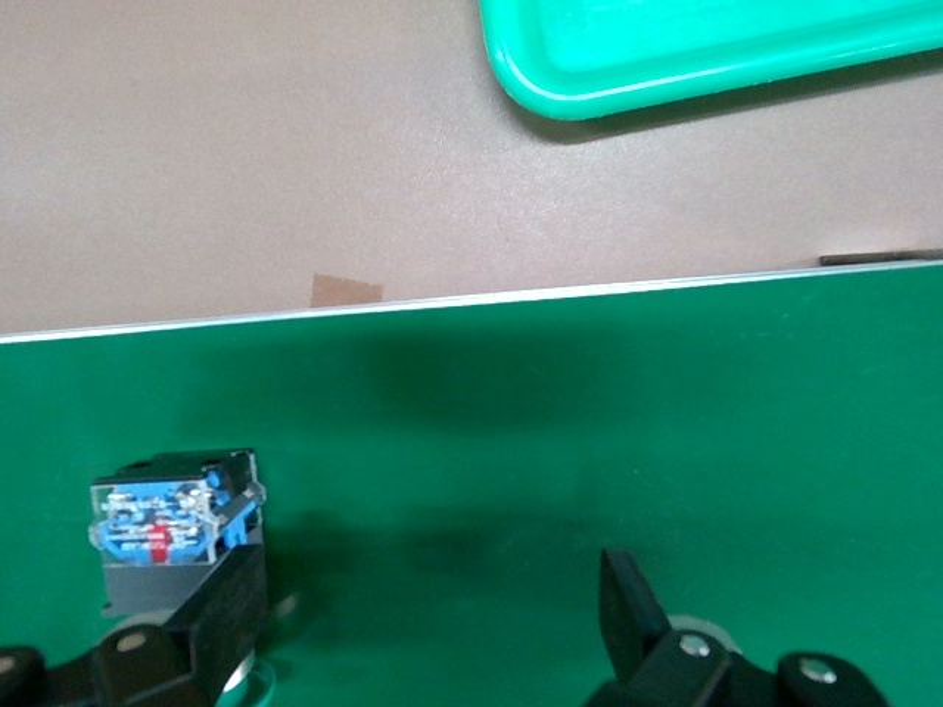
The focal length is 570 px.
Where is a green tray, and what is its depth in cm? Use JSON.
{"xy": [575, 59], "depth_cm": 21.2}
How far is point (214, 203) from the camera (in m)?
0.232
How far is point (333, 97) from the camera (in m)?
0.222
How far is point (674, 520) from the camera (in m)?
0.168
